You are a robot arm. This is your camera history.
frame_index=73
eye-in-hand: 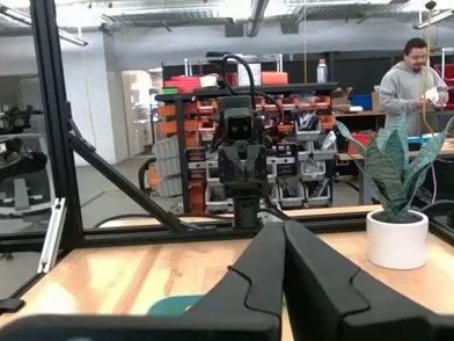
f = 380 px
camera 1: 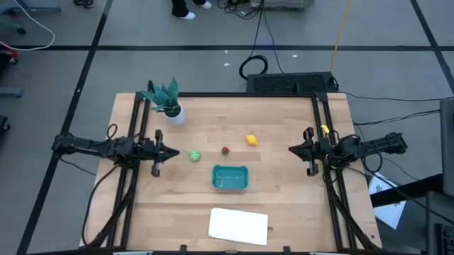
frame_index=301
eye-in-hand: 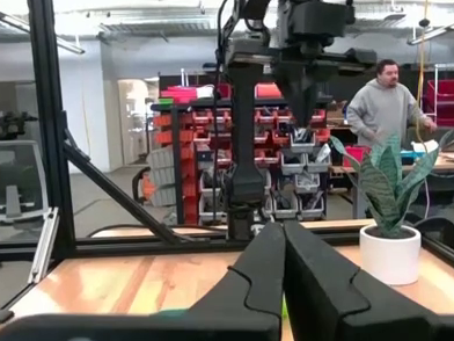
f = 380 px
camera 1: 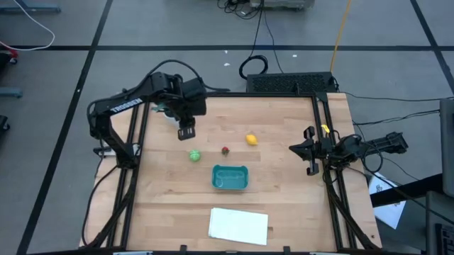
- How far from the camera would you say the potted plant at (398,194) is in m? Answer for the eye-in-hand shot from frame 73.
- Somewhere near 0.58 m.
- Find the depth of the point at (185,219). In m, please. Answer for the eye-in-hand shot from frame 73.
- It's roughly 0.86 m from the lens.
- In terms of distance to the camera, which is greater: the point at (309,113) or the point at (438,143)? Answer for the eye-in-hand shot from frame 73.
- The point at (309,113) is further.
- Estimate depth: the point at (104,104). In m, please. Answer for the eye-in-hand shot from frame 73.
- I'd estimate 4.92 m.
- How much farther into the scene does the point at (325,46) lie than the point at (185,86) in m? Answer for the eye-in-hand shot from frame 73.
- Close to 2.12 m.
